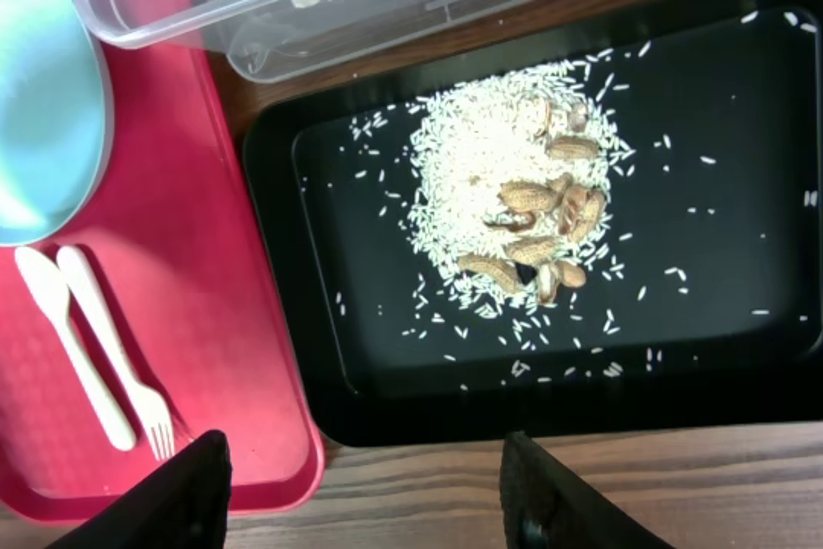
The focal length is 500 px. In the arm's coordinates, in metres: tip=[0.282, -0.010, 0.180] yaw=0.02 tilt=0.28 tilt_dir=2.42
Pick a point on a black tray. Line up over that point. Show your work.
Black tray: at (736, 83)
Going straight down, the gripper lands at: (437, 258)
Error right in the image: about 0.131 m
Error up in the image: about 0.088 m
Image right, in the arm's axes = (cos(yaw), sin(yaw)) = (cos(0.02), sin(0.02)) = (1.000, 0.020)
Image up, in the arm's axes = (-sin(yaw), cos(yaw)) = (-0.020, 1.000)
Move = error right * image right + error up * image up = 0.131 * (1.000, 0.020) + 0.088 * (-0.020, 1.000) = (0.129, 0.091) m
Goal = tip + move = (0.282, -0.010) + (0.129, 0.091) = (0.411, 0.081) m
Distance to move = sqrt(0.129^2 + 0.091^2) = 0.158 m
Lined up already (within 0.02 m)? 0.158 >= 0.02, so no
